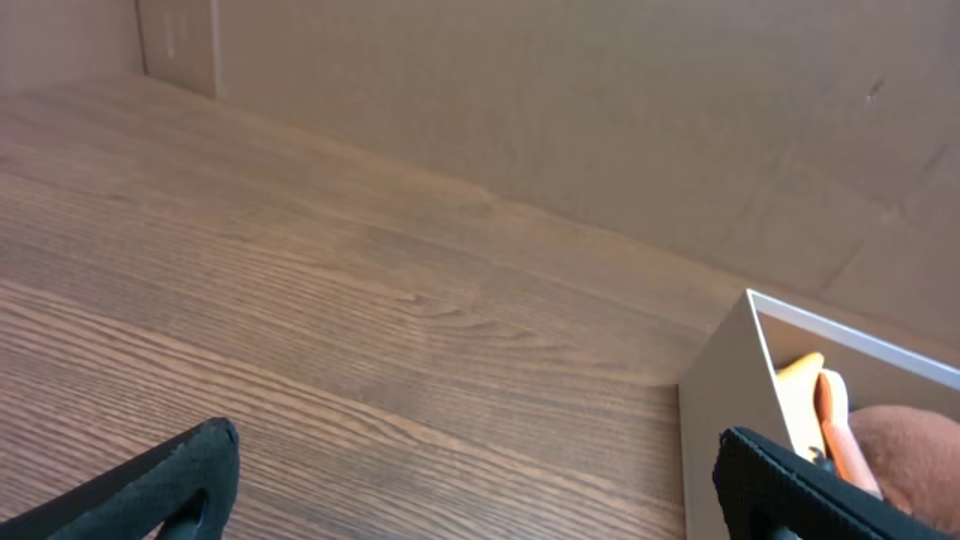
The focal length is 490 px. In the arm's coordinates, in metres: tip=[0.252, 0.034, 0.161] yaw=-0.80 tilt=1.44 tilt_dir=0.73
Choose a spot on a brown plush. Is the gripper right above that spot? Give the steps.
Brown plush: at (908, 437)
Going straight down, the gripper lands: below the picture
Offset right in the picture ≈ 0.306 m
Offset up in the picture ≈ 0.132 m
Picture right, in the arm's axes = (cos(yaw), sin(yaw)) = (cos(-0.80), sin(-0.80)) = (0.697, -0.717)
Picture up, in the arm's axes = (-sin(yaw), cos(yaw)) = (0.717, 0.697)
Move = offset right · picture right + offset up · picture up = 0.306 · (0.697, -0.717) + 0.132 · (0.717, 0.697) = (0.308, -0.127) m
Goal = tip + move = (0.252, 0.034) + (0.308, -0.127) = (0.560, -0.093) m
Length of the move = √(0.308² + (-0.127)²) = 0.333 m
Lined up (within 0.02 m)? 0.333 ≥ 0.02, so no
